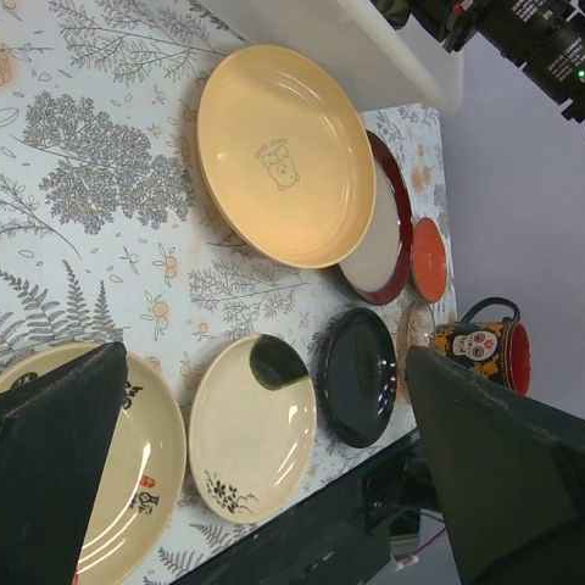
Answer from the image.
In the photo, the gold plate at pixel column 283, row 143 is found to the right of the gripper.
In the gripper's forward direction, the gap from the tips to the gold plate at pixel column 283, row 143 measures 31.0 cm.
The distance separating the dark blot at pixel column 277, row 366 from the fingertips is 27.9 cm.
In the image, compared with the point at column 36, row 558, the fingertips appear higher.
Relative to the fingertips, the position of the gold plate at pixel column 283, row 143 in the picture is higher.
